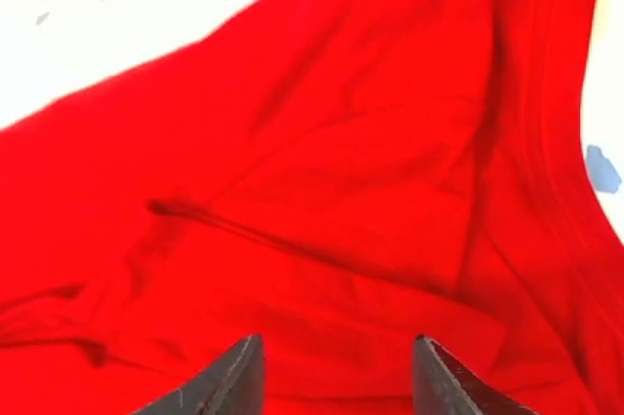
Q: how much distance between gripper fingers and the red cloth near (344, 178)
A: About 4.3 inches from the red cloth near (344, 178).
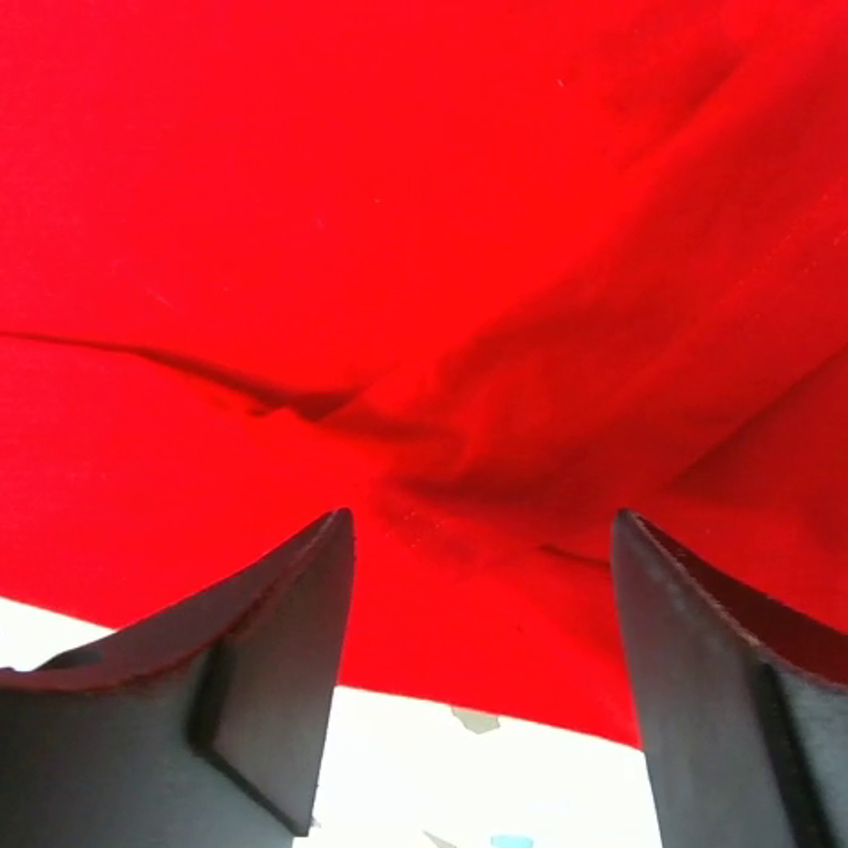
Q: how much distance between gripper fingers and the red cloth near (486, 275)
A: About 2.3 inches from the red cloth near (486, 275).
